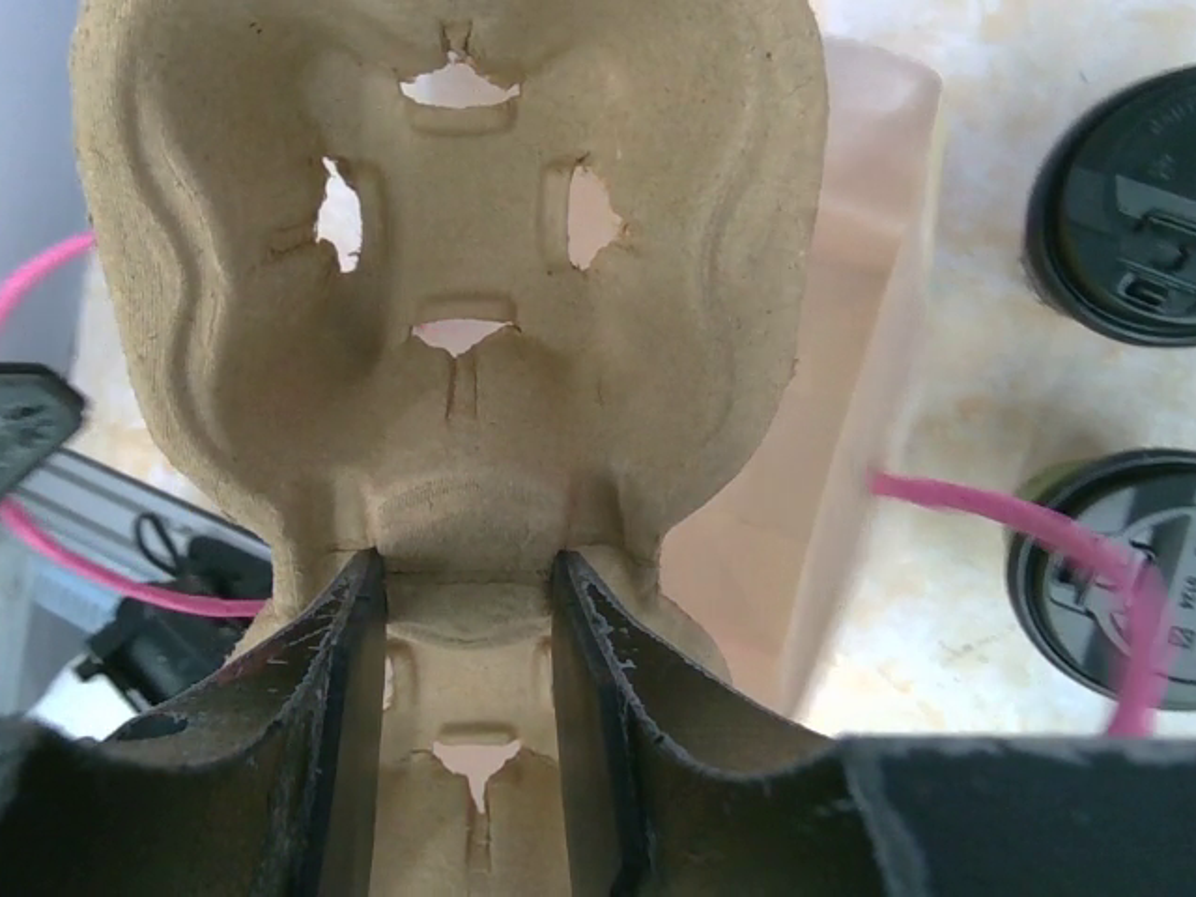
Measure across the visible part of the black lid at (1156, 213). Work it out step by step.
Actual size ≈ 8.5 cm
Edges: (1156, 77), (1156, 344)
Size in the image = 344 - 77 = 267 px
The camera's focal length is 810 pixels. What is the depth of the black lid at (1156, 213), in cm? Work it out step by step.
Distance = focal length × actual size / size in the image = 810 × 8.5 / 267 = 25.8 cm
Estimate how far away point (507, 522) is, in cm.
13.7
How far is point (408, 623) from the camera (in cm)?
13.8
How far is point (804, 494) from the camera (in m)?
0.355
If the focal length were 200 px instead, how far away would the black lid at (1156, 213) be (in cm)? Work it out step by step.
Distance = focal length × actual size / size in the image = 200 × 8.5 / 267 = 6.4 cm
